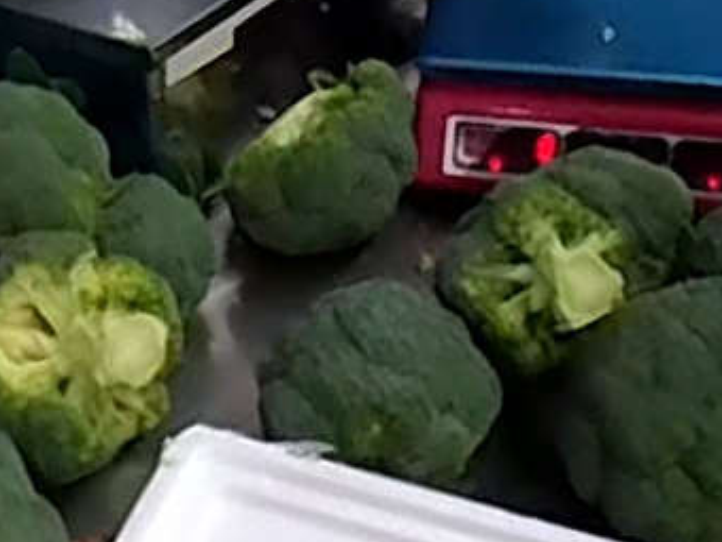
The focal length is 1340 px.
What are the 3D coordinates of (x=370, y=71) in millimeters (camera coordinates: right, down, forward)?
(6, -138, 926)

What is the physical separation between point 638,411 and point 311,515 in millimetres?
172

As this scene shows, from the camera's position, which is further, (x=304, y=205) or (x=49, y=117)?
(x=304, y=205)

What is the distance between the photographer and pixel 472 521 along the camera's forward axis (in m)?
0.659

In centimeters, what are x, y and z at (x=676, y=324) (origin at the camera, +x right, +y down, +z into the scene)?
(15.9, 2.7, 68.7)

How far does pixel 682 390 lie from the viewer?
0.673 m

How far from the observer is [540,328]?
2.438 ft

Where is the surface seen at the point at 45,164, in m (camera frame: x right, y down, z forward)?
(-0.173, -0.058, 0.725)

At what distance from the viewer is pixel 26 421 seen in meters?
0.698

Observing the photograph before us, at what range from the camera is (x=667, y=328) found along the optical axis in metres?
0.686

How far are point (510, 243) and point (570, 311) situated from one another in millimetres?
50

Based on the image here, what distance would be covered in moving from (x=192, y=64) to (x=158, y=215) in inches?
5.16

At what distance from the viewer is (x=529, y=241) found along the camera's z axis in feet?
2.429

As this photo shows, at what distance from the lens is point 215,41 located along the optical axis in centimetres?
90.1

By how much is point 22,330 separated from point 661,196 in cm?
38.0

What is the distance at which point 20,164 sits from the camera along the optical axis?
2.378 feet

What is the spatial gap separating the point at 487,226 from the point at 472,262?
0.022 meters

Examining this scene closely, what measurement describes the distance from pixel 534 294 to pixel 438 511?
14.1 cm

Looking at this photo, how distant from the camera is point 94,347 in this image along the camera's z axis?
2.313 feet
